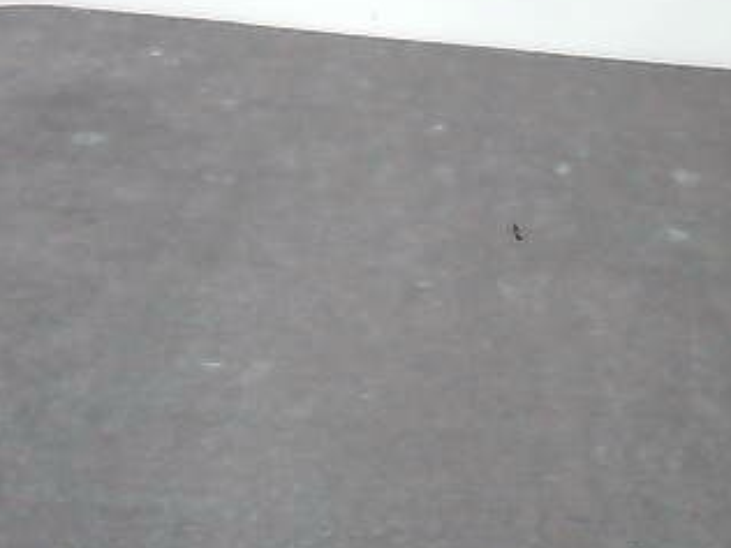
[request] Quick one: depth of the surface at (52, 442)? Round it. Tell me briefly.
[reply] The surface at (52, 442) lies at roughly 33 centimetres from the camera.
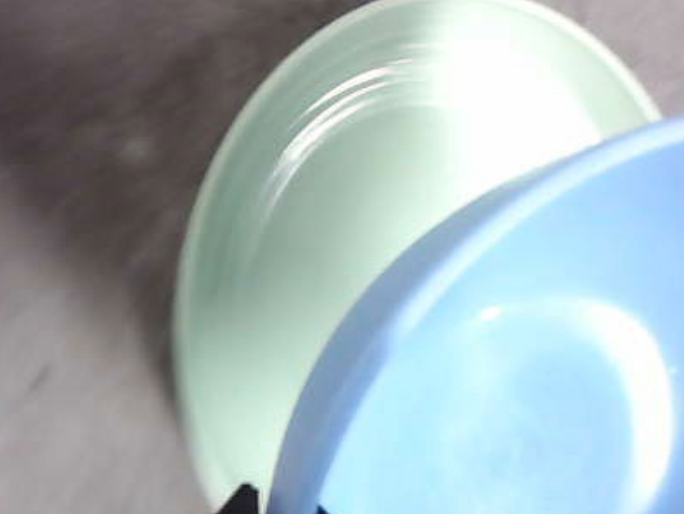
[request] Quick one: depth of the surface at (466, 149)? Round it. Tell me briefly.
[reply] The surface at (466, 149) lies at roughly 28 centimetres from the camera.
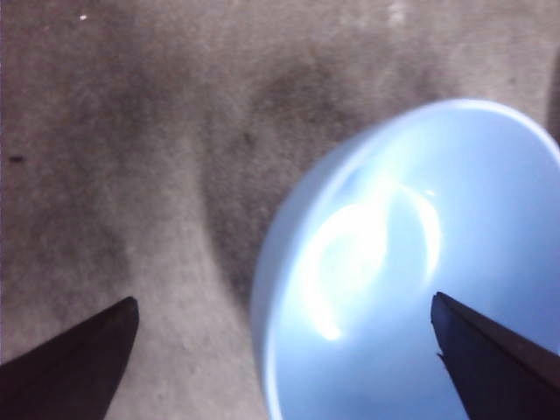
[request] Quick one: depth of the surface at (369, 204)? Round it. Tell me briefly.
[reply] The surface at (369, 204) lies at roughly 17 centimetres from the camera.
